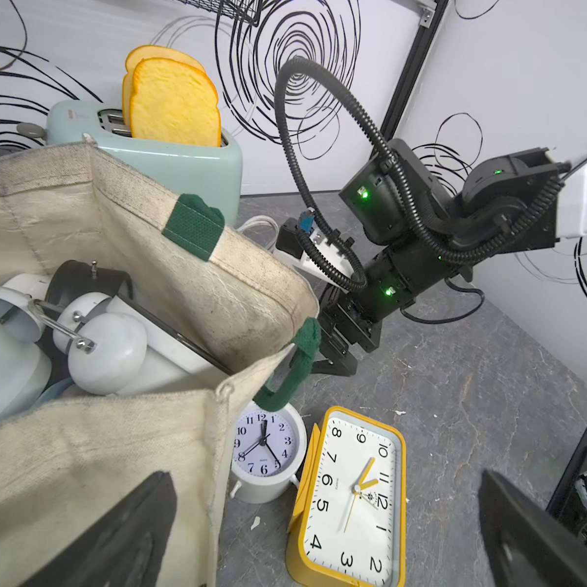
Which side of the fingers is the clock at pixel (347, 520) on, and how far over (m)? right 0.019 metres
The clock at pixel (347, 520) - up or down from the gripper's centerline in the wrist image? down
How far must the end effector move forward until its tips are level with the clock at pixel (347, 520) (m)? approximately 0.121 metres
